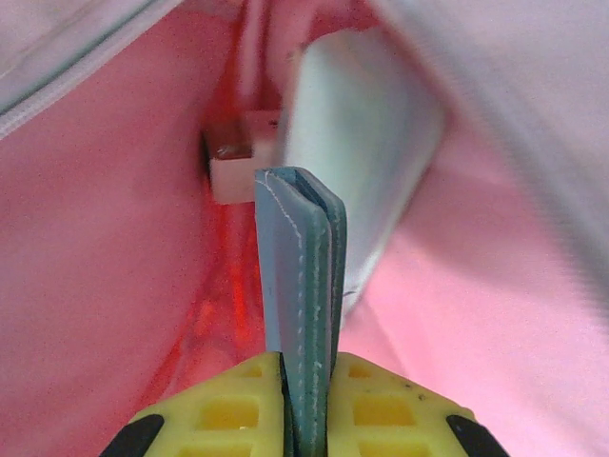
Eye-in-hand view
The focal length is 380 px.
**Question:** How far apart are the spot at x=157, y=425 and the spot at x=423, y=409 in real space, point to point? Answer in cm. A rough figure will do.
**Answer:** Roughly 5 centimeters.

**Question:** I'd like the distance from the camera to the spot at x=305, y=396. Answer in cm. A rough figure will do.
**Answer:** I'd estimate 7 centimeters.

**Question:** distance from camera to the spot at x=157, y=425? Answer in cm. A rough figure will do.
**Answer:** About 6 centimeters from the camera.

